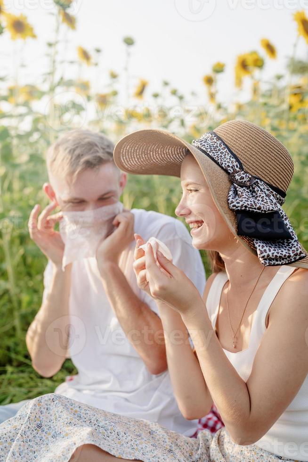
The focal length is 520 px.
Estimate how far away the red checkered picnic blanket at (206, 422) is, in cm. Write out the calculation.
Opposite edges: (192, 437), (218, 413)
True size ≈ 13.3 cm
Apparent size = sqrt((218 - 192)^2 + (437 - 413)^2) = 35 px
Depth = focal length * true size / apparent size = 520 * 13.3 / 35 = 197.6 cm
